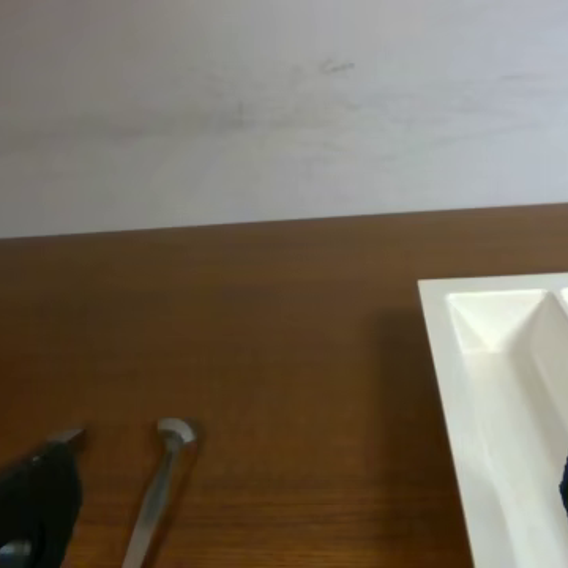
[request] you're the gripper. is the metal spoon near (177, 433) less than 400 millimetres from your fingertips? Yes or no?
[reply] yes
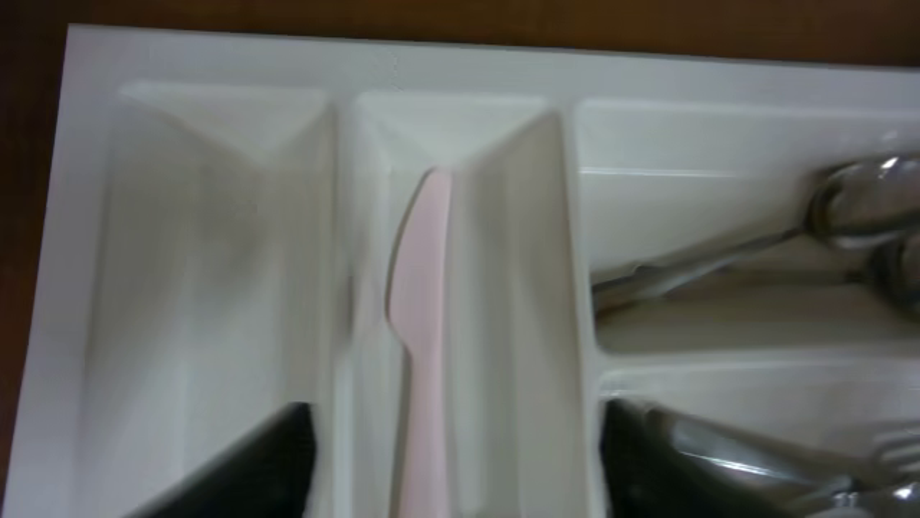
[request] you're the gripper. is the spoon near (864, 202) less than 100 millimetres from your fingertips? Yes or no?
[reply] no
